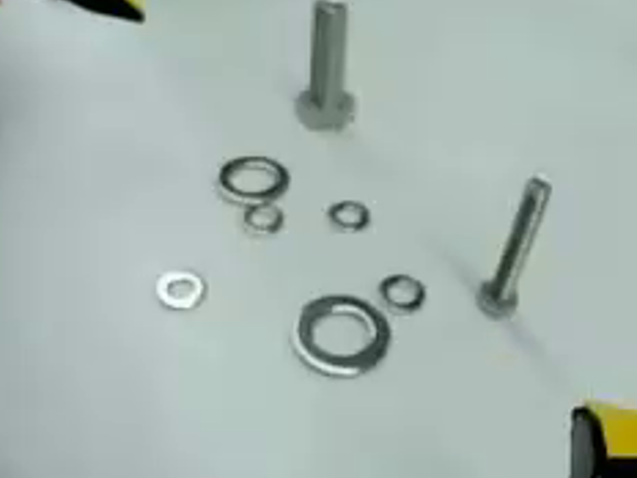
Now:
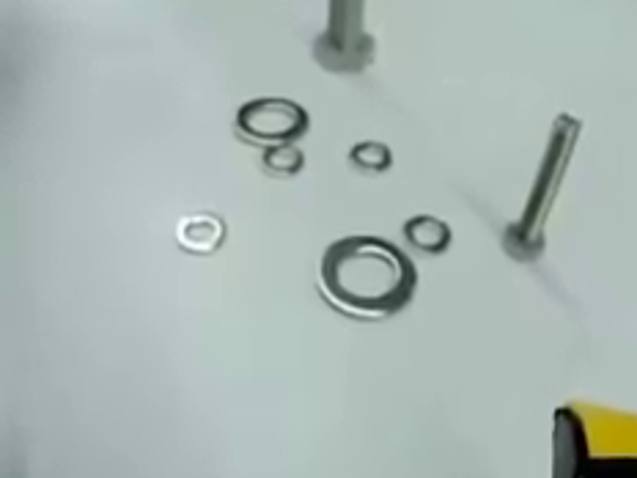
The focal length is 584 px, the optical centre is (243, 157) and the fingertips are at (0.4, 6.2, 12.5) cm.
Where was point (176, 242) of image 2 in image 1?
[158, 299]
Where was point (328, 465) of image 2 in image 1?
out of view
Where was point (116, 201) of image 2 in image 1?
[99, 256]
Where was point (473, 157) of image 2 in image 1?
[449, 216]
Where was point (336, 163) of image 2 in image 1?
[315, 222]
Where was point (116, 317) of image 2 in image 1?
[99, 369]
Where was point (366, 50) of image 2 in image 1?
[346, 109]
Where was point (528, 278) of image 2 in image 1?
[502, 335]
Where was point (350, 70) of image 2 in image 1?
[330, 128]
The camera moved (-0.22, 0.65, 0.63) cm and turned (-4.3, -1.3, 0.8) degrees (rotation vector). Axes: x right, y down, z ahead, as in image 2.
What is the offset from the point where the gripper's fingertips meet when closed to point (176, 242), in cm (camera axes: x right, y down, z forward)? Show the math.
Same point in image 1: (158, 299)
Lens distortion: too large to triangulate
Depth by eye ≈ 22.0 cm
Right of the camera = (x - centre x) · depth / focal length = (176 - 243) · 22.0 / 584 = -2.5 cm
Down from the camera = (y - centre y) · depth / focal length = (242 - 157) · 22.0 / 584 = 3.2 cm
Offset = (right, down, depth) - fingertips = (-2.5, 3.2, 22.0) - (0.4, 6.2, 12.5) = (-2.9, -3.0, 9.5) cm
If I closed now, would that point be between the fingertips? no
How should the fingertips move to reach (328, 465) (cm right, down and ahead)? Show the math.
Same point in image 1: out of view, so can't triangulate
Depth by eye ≈ 15.0 cm
Right of the camera ≈ 2.4 cm
Down from the camera ≈ 8.8 cm
Offset = (right, down, depth) - fingertips = (2.4, 8.8, 15.0) - (0.4, 6.2, 12.5) = (2.0, 2.6, 2.5) cm
If I closed now, would that point be between the fingertips? no
